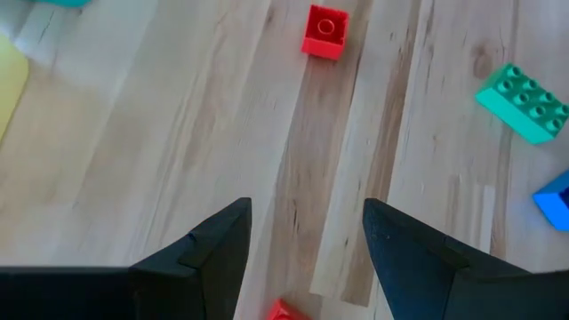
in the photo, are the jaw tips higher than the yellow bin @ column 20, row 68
No.
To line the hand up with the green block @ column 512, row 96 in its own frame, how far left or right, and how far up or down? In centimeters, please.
Move the gripper 17.1 cm right and 2.7 cm up.
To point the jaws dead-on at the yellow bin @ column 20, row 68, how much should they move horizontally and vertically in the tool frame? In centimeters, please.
To center the yellow bin @ column 20, row 68 on the tool axis, the gripper moves 20.4 cm left and 4.9 cm up.
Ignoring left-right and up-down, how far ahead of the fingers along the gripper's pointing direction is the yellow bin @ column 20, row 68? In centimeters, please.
Approximately 12.1 cm.
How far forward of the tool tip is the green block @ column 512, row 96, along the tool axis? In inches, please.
Still 5.4 in.
